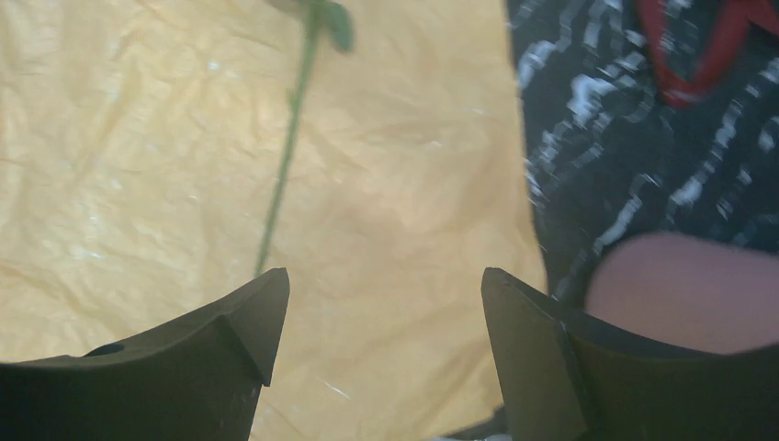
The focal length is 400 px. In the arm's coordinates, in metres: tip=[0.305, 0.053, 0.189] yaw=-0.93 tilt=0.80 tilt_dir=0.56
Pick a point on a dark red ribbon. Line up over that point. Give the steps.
Dark red ribbon: pixel (734, 34)
Spot straight below the gripper: (366, 232)
Gap right in the picture ~ 0.301 m
Gap up in the picture ~ 0.161 m
Picture right, in the arm's axes = (cos(yaw), sin(yaw)) = (cos(-0.93), sin(-0.93)) = (0.598, -0.802)
Picture up, in the arm's axes = (-sin(yaw), cos(yaw)) = (0.802, 0.598)
Move = gap right * picture right + gap up * picture up = 0.301 * (0.598, -0.802) + 0.161 * (0.802, 0.598) = (0.309, -0.145) m
New position = tip + move = (0.305, 0.053) + (0.309, -0.145) = (0.614, -0.092) m
Distance to move = sqrt(0.309**2 + (-0.145)**2) = 0.341 m
Already lined up (within 0.02 m)? 0.341 >= 0.02, so no
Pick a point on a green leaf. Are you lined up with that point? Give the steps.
Green leaf: pixel (336, 28)
Spot straight below the gripper: (366, 232)
Gap right in the picture ~ -0.022 m
Gap up in the picture ~ 0.153 m
Picture right, in the arm's axes = (cos(yaw), sin(yaw)) = (cos(-0.93), sin(-0.93)) = (0.598, -0.802)
Picture up, in the arm's axes = (-sin(yaw), cos(yaw)) = (0.802, 0.598)
Move = gap right * picture right + gap up * picture up = -0.022 * (0.598, -0.802) + 0.153 * (0.802, 0.598) = (0.110, 0.109) m
New position = tip + move = (0.305, 0.053) + (0.110, 0.109) = (0.415, 0.162) m
Distance to move = sqrt(0.110**2 + 0.109**2) = 0.155 m
Lined up (within 0.02 m)? 0.155 >= 0.02, so no
